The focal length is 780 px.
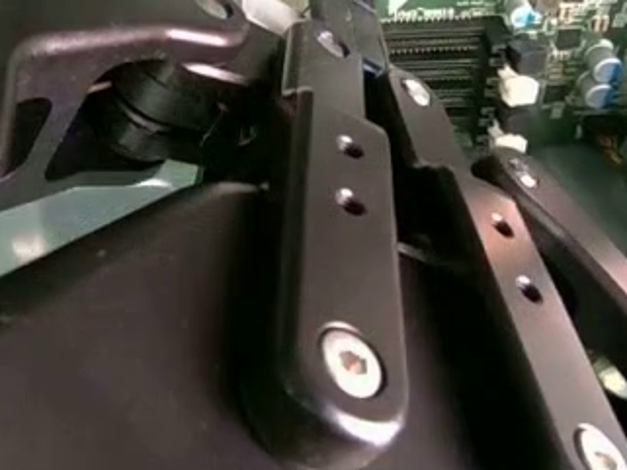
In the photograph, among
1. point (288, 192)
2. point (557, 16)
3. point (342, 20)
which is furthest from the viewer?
point (557, 16)

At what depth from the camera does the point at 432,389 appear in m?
0.085

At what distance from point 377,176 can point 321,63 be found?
1.20 inches

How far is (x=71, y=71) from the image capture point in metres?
0.095

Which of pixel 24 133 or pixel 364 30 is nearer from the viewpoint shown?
pixel 24 133

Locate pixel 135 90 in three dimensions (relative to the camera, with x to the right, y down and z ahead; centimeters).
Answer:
(-2.6, -2.1, 11.0)

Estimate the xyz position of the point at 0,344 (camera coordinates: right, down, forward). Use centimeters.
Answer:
(-2.5, 0.9, 6.2)

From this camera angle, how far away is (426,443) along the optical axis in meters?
0.079

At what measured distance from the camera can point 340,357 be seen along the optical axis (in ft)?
0.232

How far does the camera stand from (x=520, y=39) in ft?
0.666

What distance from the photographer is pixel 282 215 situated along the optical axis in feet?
0.280

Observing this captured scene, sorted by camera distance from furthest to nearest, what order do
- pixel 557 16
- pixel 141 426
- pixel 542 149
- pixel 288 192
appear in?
pixel 542 149 → pixel 557 16 → pixel 288 192 → pixel 141 426

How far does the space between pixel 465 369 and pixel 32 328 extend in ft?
0.160

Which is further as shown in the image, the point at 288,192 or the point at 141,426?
the point at 288,192

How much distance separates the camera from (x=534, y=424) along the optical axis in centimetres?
7.8

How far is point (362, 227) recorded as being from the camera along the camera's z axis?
89mm

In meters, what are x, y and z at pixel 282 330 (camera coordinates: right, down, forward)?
(-0.003, 0.008, 0.070)

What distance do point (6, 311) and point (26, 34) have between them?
3.8cm

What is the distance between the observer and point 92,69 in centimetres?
9.9

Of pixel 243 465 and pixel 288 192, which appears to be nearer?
pixel 243 465
